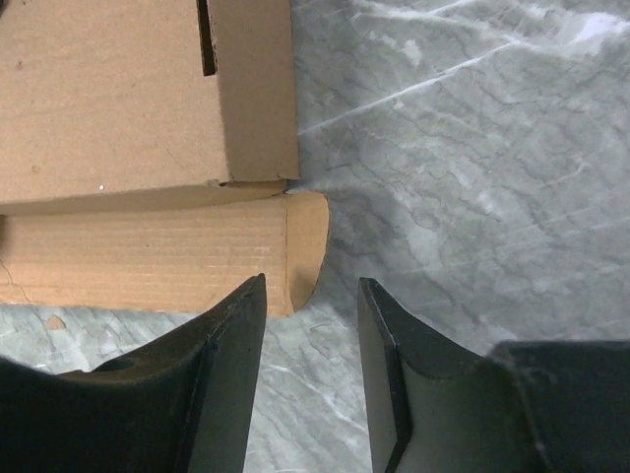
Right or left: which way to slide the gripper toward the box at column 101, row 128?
left
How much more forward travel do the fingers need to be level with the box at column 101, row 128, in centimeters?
2.8
